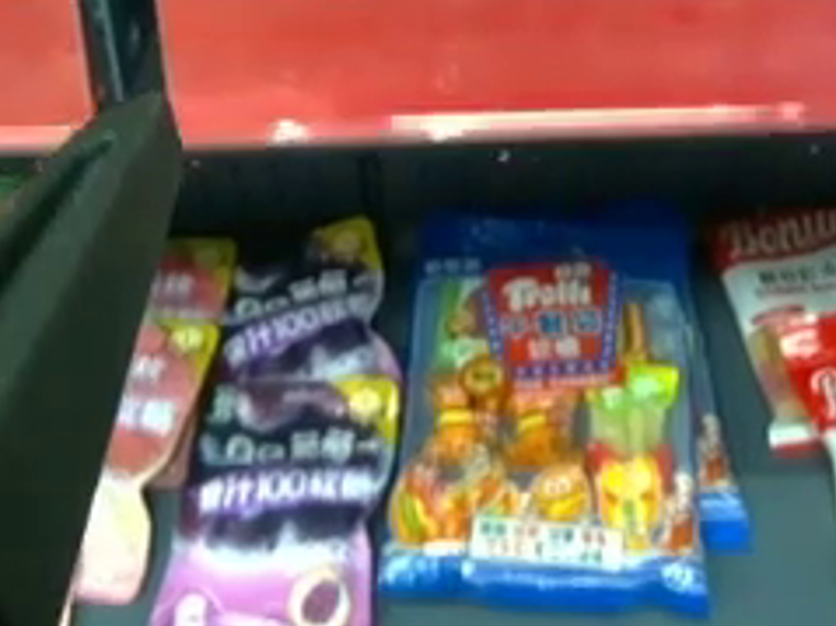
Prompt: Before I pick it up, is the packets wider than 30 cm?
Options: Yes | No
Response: No

